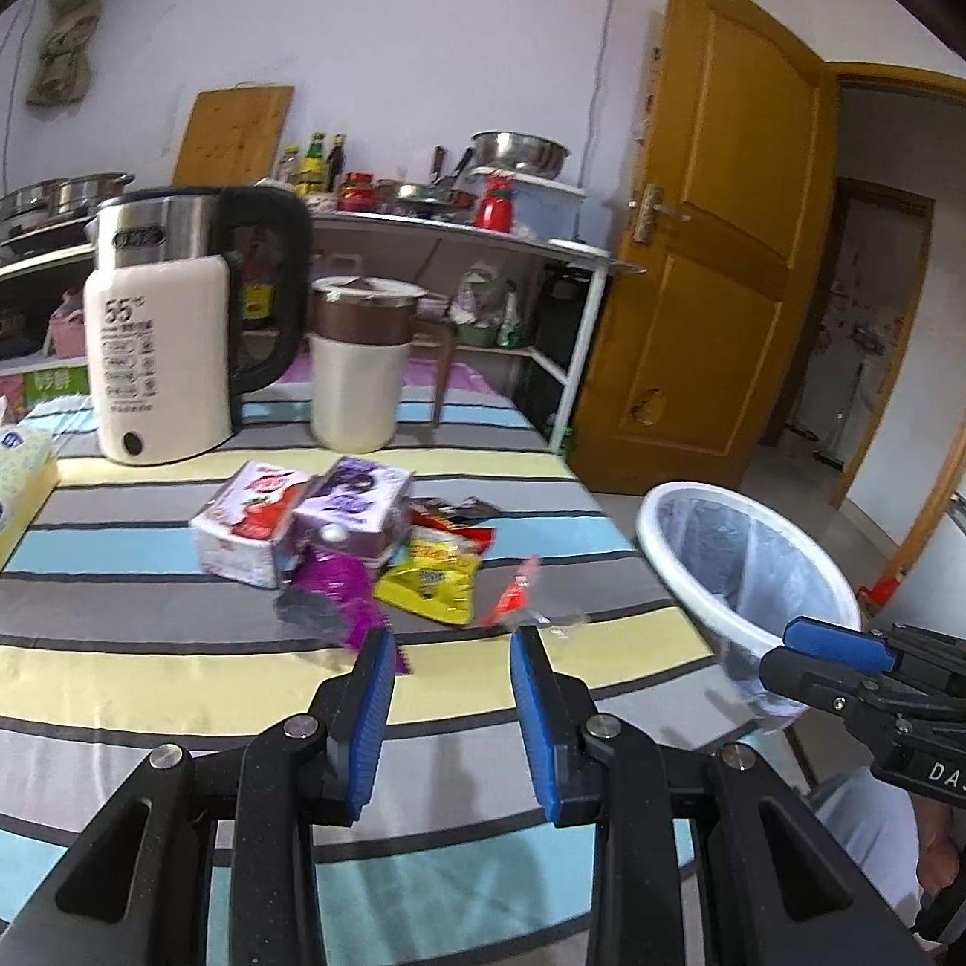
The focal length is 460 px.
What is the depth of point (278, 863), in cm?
4.5
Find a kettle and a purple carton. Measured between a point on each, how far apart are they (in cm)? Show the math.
Kettle: at (170, 377), depth: about 28.4 cm
Purple carton: at (360, 494), depth: about 26.1 cm
Offset across the image: about 18.5 cm
Depth offset = 28.4 - 26.1 = 2.3 cm
Distance = sqrt(offset across the image^2 + depth offset^2) = sqrt(18.5^2 + 2.3^2) = 18.6 cm
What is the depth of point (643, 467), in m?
1.424
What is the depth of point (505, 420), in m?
0.486
